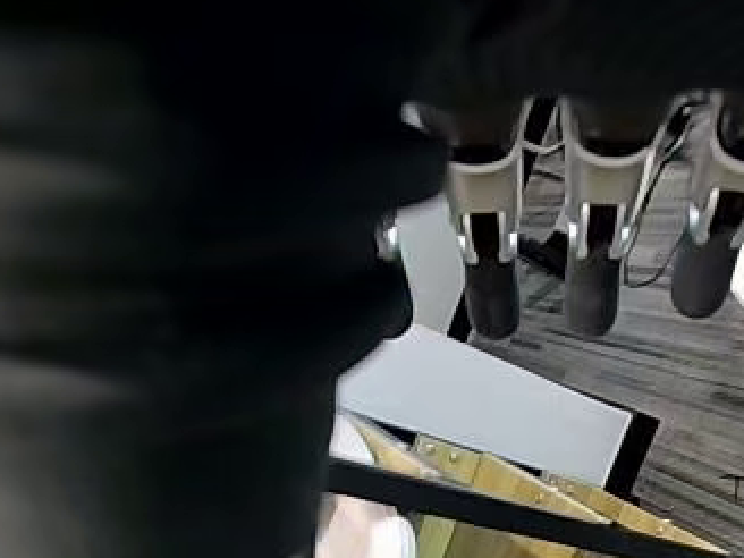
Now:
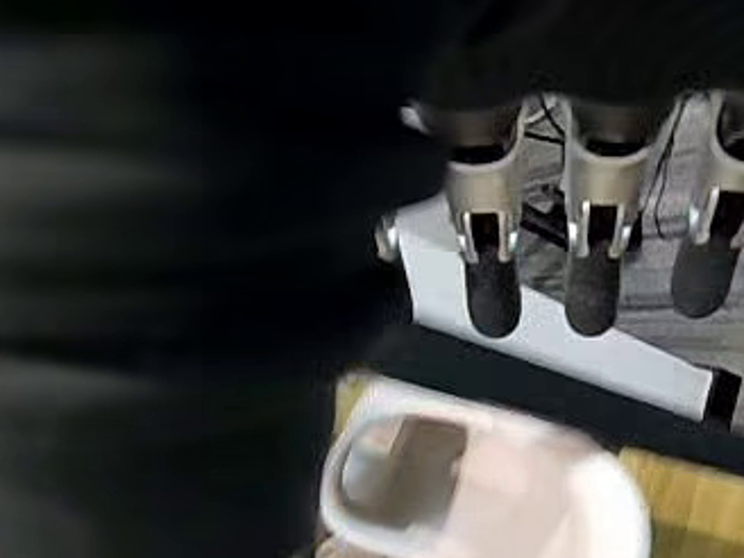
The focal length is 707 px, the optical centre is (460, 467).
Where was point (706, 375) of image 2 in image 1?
[626, 417]
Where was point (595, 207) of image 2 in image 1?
on the gripper
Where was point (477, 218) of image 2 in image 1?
on the gripper
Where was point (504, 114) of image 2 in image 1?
on the gripper
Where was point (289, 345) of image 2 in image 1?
on the gripper
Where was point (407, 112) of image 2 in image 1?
on the gripper
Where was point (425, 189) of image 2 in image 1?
on the gripper
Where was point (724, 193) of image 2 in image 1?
on the gripper
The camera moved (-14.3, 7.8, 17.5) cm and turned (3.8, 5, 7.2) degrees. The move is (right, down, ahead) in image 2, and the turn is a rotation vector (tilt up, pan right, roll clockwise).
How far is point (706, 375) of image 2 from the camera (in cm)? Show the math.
In image 1: (626, 417)
Lens distortion: small
Corrected for the turn = (626, 417) rotated by (-3.8, -5, -7.2) degrees = (557, 448)
Disparity in x = 557 − 706 = -149 px
Pixels from centre = 557 − 460 = 97 px
Depth = (focal length × move right − pixels from centre × move ahead) / disparity = (707 × (-14.3) − 97 × 17.5) / (-149) = (-10110.1 − 1697.5) / (-149) = -11807.6 / (-149) = 79.2 cm
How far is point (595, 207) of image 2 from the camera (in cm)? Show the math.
In image 1: it moves with the camera, so can't triangulate
Depth by eye ≈ 15.2 cm
